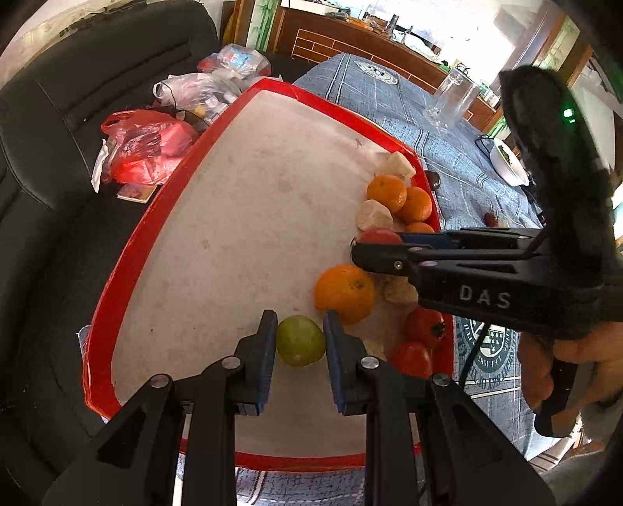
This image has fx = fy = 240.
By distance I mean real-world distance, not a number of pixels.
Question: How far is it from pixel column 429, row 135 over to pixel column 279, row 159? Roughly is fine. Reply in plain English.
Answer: ~28 cm

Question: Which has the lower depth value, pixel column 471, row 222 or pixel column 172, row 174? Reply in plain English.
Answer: Should be pixel column 172, row 174.

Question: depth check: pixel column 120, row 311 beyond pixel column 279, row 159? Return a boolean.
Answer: False

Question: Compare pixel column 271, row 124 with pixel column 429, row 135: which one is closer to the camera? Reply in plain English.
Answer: The nearer one is pixel column 271, row 124.

